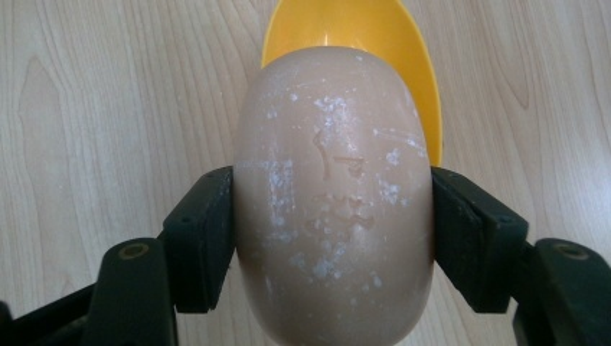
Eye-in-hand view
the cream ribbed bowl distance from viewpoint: Cream ribbed bowl not visible.
pixel of the yellow bowl: (x=421, y=87)
sensor-to-spot at (x=317, y=80) distance: 75 mm.
camera-to-spot at (x=226, y=185) distance: 81 mm.
